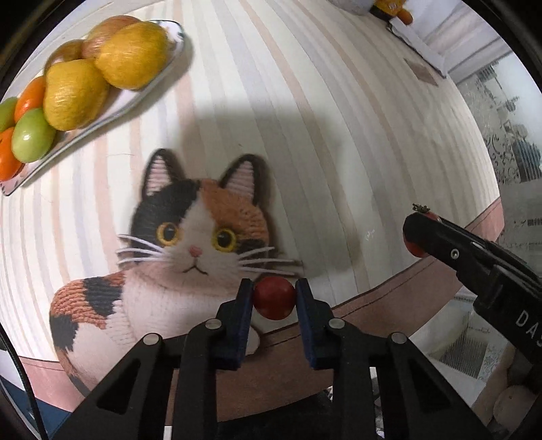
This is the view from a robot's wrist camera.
**what depth is the cat mat located at (190, 237) at**
5 inches.

**What's the z-distance of the fruit plate located at (142, 91) from the camera?**
4 inches.

**Now find how far the spot at (312, 352) is from the small tomato located at (273, 301).**
2 inches.

**How far off is the small tomato located at (273, 301) from whoever took this picture?**
4 inches.

**Distance of the spot at (286, 372) from camera < 3 inches? Reply YES or NO.**
NO.

**What's the distance to the spot at (144, 290) from the camera position?**
5 inches.

**Give an estimate of the distance between the cat mat located at (190, 237) and the spot at (187, 273).**
1 inch.

**How far back from the lens is the spot at (193, 286)?**
5 inches.

